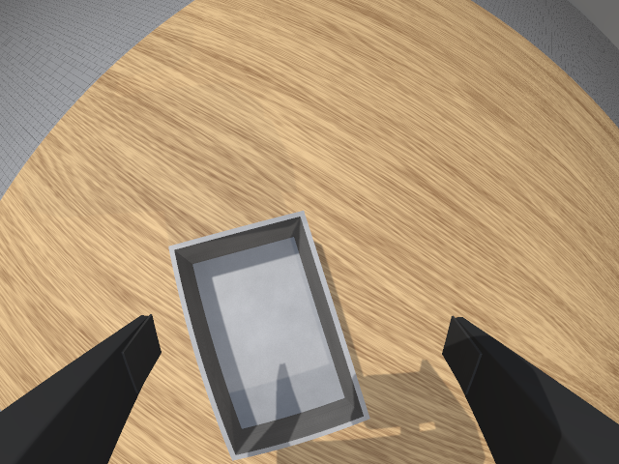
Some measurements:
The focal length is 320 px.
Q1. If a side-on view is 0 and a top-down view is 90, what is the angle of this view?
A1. about 73 degrees

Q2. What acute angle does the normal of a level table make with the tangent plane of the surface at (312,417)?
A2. about 0 degrees

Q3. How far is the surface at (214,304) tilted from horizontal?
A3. about 0 degrees

